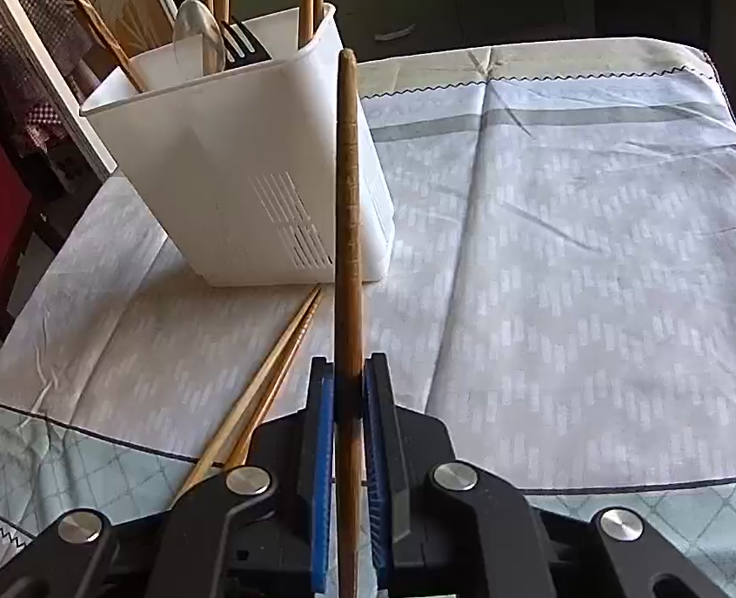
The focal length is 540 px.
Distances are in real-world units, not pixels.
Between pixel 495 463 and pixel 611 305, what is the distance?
0.356 feet

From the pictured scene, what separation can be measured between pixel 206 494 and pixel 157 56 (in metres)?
0.28

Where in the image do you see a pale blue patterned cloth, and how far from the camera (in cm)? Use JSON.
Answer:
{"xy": [561, 283], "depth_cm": 29.2}

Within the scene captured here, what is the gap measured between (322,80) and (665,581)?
0.22 meters

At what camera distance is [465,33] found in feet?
5.66

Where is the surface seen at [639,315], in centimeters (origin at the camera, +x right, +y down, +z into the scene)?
(14.7, 1.2, 26.4)

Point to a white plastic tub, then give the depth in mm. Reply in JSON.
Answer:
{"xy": [257, 187], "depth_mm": 275}

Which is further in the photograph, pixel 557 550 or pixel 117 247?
pixel 117 247

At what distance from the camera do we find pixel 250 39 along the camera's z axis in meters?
0.26

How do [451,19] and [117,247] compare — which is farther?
[451,19]

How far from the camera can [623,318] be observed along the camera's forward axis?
0.875 ft

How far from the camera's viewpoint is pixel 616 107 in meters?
0.37

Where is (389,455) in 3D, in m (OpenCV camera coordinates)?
(0.004, 0.027, 0.088)

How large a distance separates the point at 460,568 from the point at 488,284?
0.24 meters

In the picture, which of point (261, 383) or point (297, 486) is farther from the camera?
point (261, 383)

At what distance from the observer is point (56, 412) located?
1.084 ft

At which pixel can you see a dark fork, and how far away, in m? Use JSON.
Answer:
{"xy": [244, 42], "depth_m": 0.259}

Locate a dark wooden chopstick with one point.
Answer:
(350,213)

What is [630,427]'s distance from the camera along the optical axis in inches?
9.06

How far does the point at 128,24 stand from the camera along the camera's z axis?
3.862 ft

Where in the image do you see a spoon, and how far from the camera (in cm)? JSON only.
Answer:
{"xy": [197, 35], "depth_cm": 25.3}

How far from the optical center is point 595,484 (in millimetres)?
220
